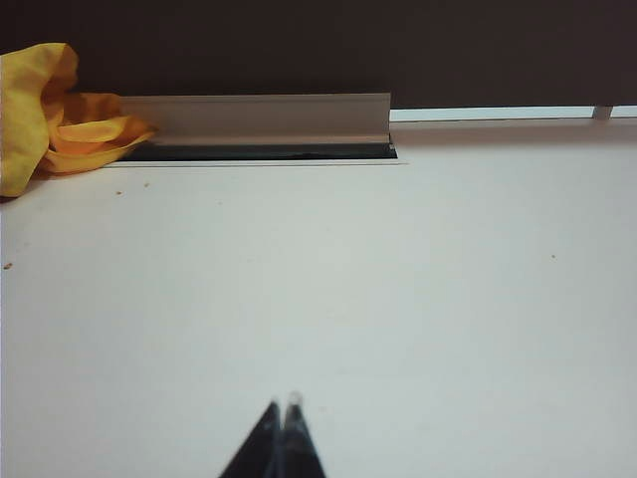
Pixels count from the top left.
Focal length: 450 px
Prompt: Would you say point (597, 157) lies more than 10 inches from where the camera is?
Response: Yes

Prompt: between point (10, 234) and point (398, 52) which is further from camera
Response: Point (398, 52)

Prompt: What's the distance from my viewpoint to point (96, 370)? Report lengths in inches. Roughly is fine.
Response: Roughly 11 inches

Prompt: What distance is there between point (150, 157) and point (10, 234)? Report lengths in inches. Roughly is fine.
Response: Roughly 8 inches

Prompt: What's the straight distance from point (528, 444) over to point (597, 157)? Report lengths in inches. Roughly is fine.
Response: Roughly 17 inches

